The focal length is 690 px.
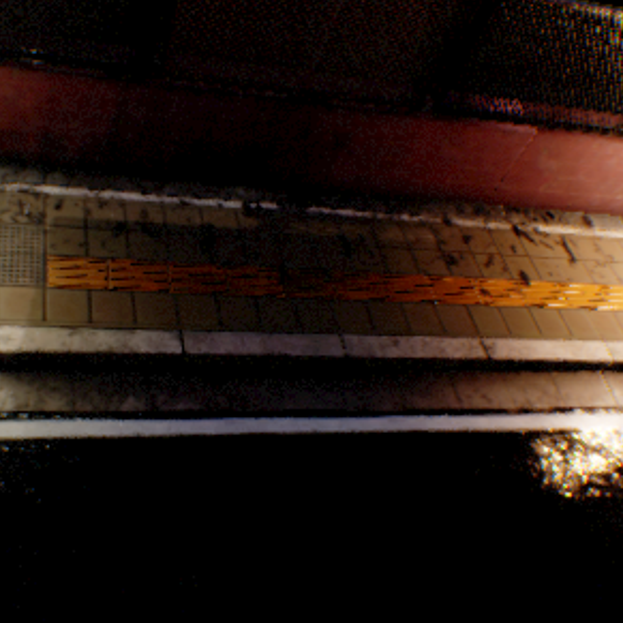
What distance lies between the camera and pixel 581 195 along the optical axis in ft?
26.3

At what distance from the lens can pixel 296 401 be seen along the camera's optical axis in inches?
219

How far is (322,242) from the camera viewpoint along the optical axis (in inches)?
257

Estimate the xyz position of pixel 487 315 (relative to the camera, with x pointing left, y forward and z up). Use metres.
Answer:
(-1.58, 6.70, -0.03)

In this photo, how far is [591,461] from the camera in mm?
6326

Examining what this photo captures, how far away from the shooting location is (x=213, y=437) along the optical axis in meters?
5.09

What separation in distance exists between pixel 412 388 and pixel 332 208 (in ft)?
6.48

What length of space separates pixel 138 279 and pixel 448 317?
2.85 m

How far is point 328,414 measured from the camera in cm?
561

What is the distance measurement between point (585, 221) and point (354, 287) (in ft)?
11.1

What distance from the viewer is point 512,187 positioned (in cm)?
762

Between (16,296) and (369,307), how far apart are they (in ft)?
9.90

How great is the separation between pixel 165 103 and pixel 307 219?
5.82 feet

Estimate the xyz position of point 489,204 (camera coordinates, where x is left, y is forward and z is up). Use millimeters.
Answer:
(-1851, 7762, 1163)

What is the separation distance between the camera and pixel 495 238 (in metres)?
7.50

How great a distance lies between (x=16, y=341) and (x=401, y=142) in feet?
13.1

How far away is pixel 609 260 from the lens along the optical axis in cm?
795

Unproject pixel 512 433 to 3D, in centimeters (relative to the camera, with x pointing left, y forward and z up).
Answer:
(-167, 620, -104)
